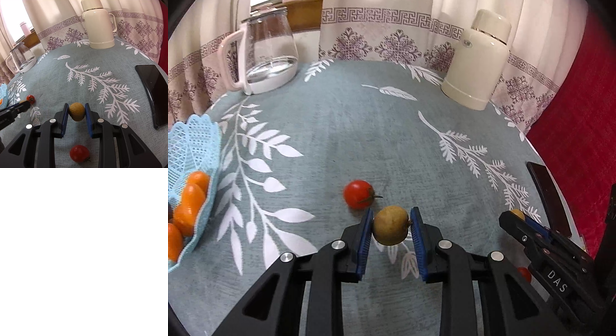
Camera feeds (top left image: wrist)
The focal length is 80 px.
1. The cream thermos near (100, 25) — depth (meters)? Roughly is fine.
Around 0.25 m.
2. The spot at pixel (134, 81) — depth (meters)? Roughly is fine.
Around 0.16 m.
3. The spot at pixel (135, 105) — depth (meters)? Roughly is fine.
Around 0.12 m.
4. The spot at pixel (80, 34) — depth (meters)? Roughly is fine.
Around 0.48 m.
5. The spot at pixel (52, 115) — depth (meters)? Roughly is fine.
Around 0.15 m.
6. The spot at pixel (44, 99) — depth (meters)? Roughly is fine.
Around 0.19 m.
